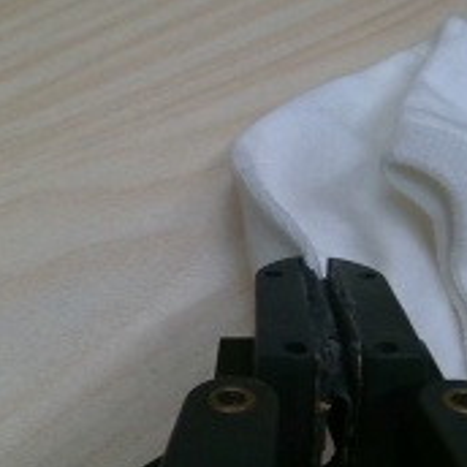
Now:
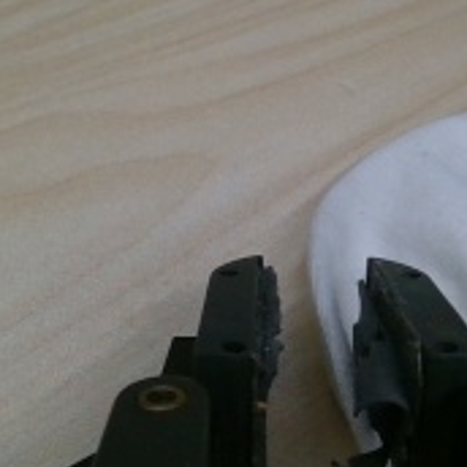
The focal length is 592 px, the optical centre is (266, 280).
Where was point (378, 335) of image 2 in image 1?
on the gripper
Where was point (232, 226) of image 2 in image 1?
[218, 307]
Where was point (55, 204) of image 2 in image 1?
[40, 290]
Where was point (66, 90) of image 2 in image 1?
[49, 166]
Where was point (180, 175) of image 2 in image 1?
[166, 253]
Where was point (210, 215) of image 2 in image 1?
[196, 296]
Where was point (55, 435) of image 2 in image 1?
out of view
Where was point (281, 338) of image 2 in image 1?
hidden
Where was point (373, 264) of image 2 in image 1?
on the gripper
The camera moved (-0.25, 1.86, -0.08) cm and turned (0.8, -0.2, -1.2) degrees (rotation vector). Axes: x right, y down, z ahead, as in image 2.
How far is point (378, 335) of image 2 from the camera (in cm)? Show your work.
In image 1: it moves with the camera, so can't triangulate
Depth ≈ 8.7 cm
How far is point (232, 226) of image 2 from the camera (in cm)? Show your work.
In image 1: (218, 307)
Lens distortion: small
Without the rotation = (218, 307) rotated by (-0.8, 0.2, 1.2) degrees = (219, 314)
Shift in y = 314 − 226 = 88 px
Pixels from centre = 314 − 280 = 34 px
Depth = (focal length × move down − pixels from centre × move ahead) ÷ shift = (592 × 1.86 − 34 × (-0.08)) ÷ 88 = (1101.12 − (-2.72)) ÷ 88 = 1103.84 ÷ 88 = 12.5 cm
